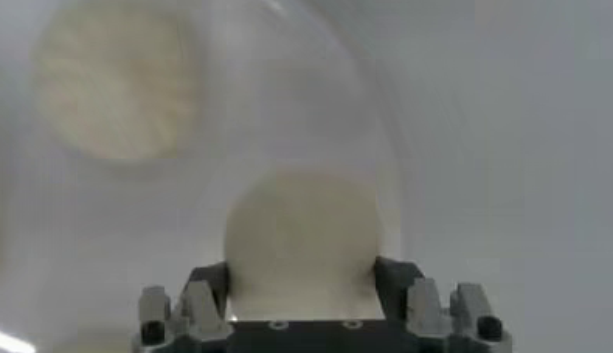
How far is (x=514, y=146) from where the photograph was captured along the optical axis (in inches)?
13.93

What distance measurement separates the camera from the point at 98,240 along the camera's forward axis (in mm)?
265

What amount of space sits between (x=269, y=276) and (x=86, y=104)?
13.2 centimetres

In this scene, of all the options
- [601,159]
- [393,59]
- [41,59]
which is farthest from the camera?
[601,159]

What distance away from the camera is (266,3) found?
269mm

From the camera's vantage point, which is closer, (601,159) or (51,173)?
(51,173)

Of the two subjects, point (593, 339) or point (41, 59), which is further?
point (593, 339)

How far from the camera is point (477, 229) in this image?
0.346m

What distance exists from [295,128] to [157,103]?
78 mm

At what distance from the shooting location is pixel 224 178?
0.936ft

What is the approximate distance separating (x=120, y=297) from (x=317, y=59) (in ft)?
0.546

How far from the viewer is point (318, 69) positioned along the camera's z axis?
28.3cm

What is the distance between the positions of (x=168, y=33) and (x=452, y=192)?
202 mm

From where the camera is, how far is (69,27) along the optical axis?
250 mm

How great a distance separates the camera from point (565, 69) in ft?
1.200

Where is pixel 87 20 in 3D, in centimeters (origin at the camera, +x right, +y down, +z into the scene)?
(-11.2, -7.9, 25.2)

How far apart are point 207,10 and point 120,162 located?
0.305ft

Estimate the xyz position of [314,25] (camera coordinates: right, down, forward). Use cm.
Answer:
(0.4, -8.2, 27.7)

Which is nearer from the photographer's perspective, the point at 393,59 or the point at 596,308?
the point at 393,59

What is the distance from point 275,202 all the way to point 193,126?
81 millimetres

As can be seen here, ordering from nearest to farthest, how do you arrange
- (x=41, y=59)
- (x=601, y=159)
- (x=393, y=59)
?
(x=41, y=59) < (x=393, y=59) < (x=601, y=159)

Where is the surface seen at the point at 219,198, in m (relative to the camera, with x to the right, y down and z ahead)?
(-0.049, 0.012, 0.285)

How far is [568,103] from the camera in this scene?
36.8cm
